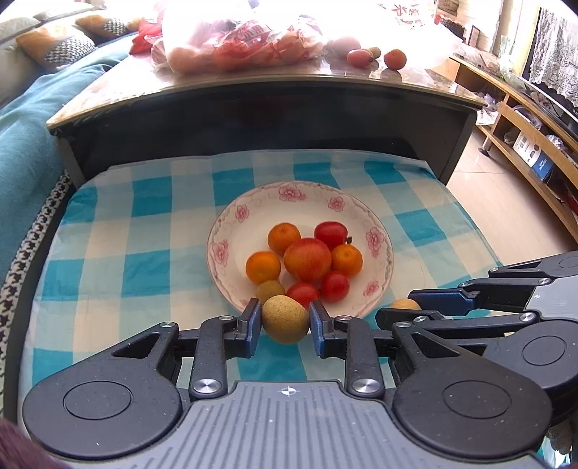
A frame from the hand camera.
### nearer the camera? the dark coffee table @ (275, 94) or the tan longan @ (285, 319)
The tan longan

### Which object lies further away from the lens, the spot at (343, 143) or the spot at (131, 132)?
The spot at (343, 143)

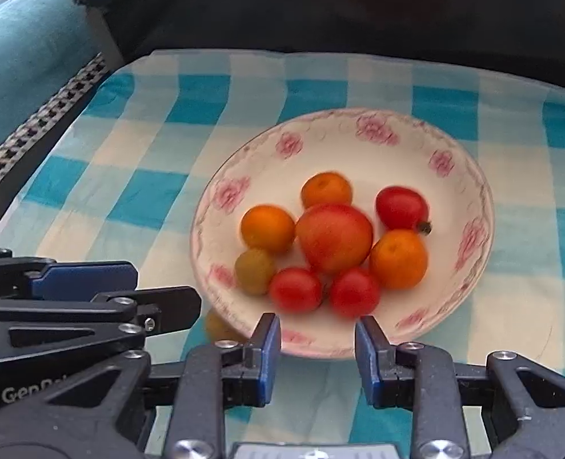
### nearer the camera? the spot at (160, 56) or the small yellow-green fruit @ (256, 270)
The small yellow-green fruit @ (256, 270)

### Which object lies further away from the lens, the spot at (533, 440) or the spot at (332, 427)?
The spot at (332, 427)

